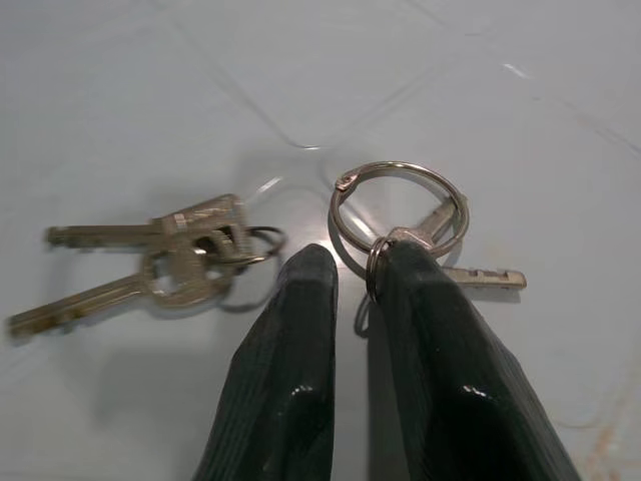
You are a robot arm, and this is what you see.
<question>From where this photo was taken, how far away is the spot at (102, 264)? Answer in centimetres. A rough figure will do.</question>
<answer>11</answer>
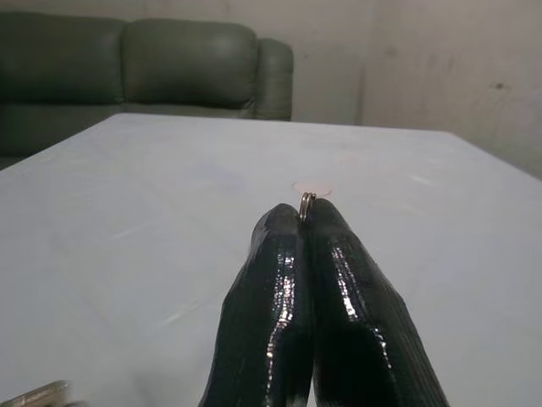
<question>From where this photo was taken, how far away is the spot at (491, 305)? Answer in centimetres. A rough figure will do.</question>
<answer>24</answer>
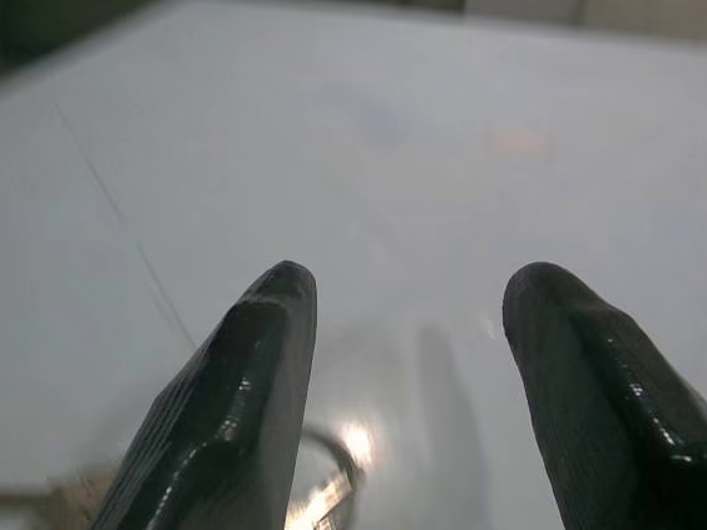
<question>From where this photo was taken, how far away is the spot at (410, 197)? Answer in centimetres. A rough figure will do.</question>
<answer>29</answer>
